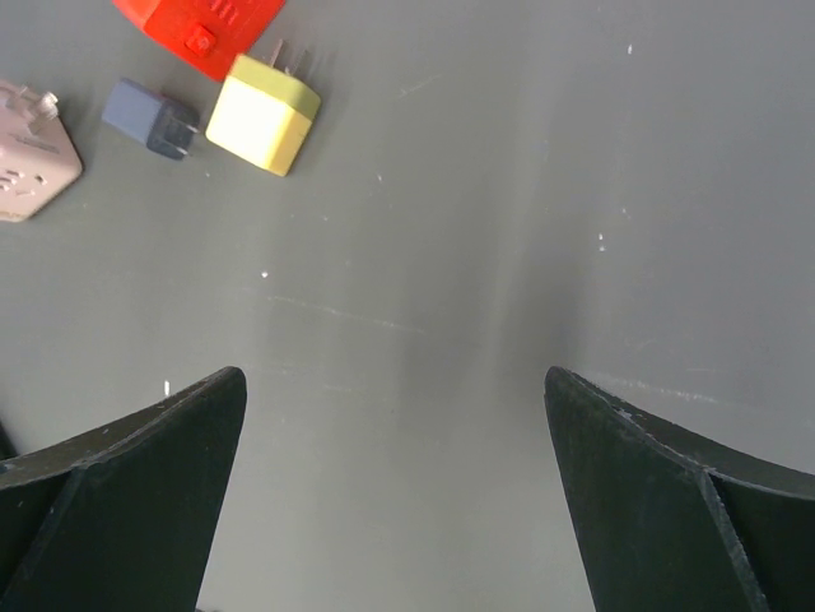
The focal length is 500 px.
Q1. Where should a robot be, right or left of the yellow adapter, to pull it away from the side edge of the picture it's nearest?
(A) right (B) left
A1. A

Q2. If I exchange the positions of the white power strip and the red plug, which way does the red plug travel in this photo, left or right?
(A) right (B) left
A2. B

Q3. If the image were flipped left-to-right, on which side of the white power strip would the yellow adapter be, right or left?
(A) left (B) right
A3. A

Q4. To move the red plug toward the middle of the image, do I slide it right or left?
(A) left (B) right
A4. B

